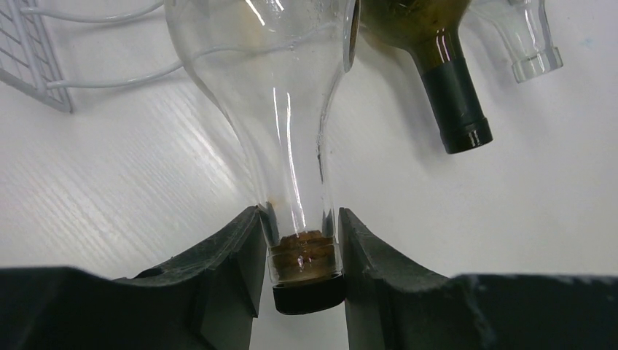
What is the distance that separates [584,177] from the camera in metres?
0.288

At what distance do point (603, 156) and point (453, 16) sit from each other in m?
0.225

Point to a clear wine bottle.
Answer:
[280,87]

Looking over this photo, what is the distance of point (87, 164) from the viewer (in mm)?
187

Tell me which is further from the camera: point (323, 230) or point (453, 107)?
point (453, 107)

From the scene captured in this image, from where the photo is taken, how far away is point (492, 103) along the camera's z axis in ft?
0.880

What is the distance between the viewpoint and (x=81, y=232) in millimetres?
182

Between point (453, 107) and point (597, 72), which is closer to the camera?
point (453, 107)

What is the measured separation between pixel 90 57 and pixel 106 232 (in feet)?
0.355

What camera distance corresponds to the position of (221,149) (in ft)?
0.682

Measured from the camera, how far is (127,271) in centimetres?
18.6

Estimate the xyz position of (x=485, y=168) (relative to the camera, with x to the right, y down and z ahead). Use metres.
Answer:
(0.143, -0.008, 0.260)

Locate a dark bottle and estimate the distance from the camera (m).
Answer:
(444, 80), 0.209 m

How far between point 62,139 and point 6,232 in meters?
0.058

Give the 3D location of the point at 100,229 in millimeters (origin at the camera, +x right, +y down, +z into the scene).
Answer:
(-126, 30, 185)

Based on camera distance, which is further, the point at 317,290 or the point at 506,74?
the point at 506,74

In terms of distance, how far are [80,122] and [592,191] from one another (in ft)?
1.355

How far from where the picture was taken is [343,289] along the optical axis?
123mm

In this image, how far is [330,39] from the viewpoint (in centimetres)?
16.8
